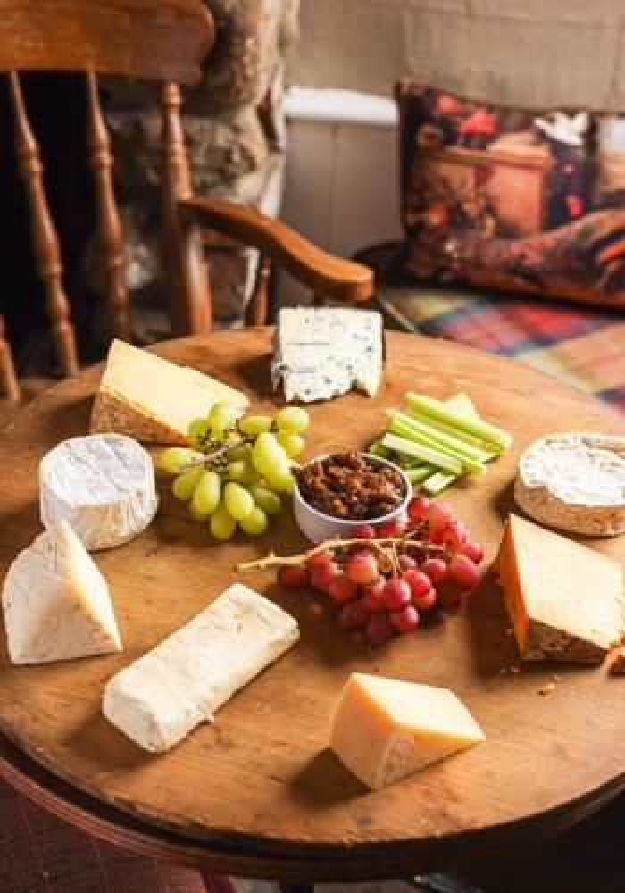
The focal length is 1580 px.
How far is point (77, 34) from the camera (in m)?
1.541
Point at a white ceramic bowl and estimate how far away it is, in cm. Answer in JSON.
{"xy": [343, 525], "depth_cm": 114.7}
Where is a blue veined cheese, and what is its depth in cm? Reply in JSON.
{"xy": [327, 352], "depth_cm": 137.2}
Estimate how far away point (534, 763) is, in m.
1.024
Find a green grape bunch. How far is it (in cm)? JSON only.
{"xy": [236, 467], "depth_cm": 120.0}
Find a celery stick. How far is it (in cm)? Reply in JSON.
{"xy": [459, 420], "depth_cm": 129.2}
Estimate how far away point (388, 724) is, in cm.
99.4
